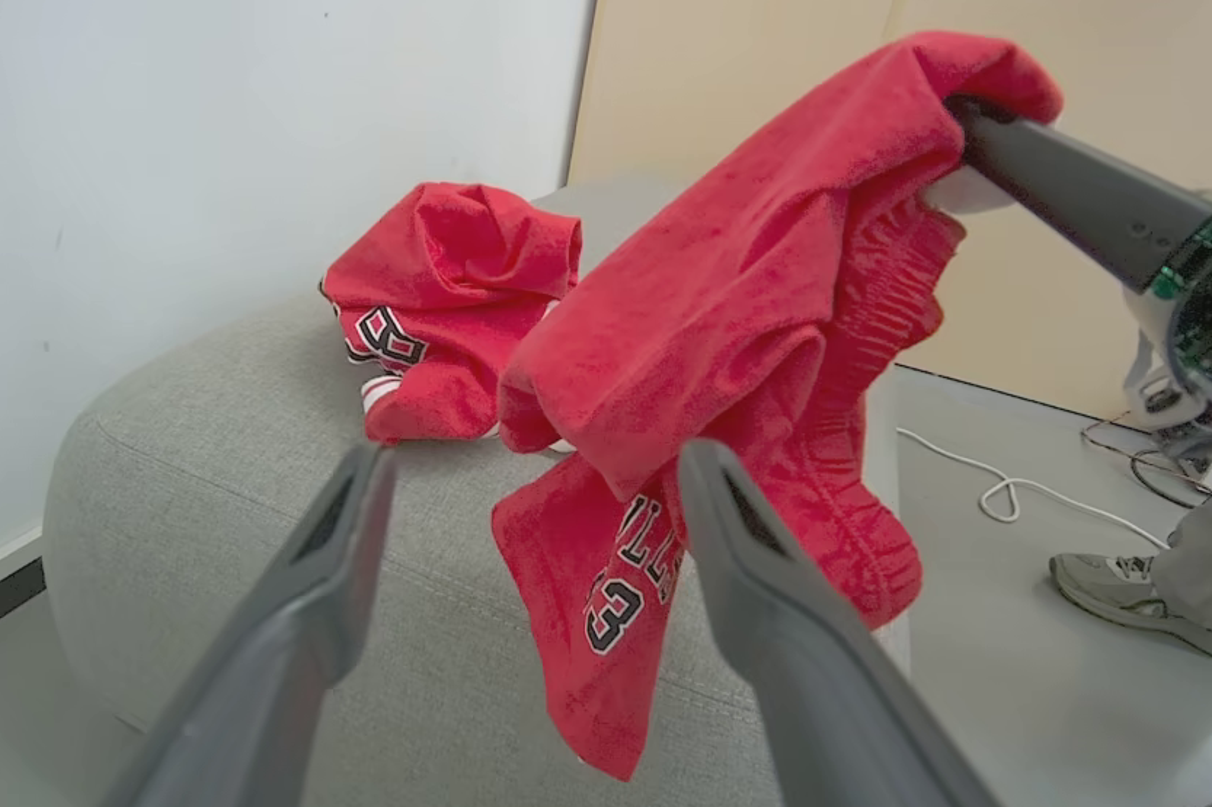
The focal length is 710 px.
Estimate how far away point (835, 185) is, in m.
0.171
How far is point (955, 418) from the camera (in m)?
1.466
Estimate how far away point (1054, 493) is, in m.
1.216
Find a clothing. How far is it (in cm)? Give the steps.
Position in the image: (457, 271)
Opposite edges: (365, 428), (500, 190)
Size in the image = √((500 - 365)² + (428 - 190)²) = 274 px
Actual size ≈ 15.9 cm
Distance = focal length × actual size / size in the image = 710 × 15.9 / 274 = 41.2 cm
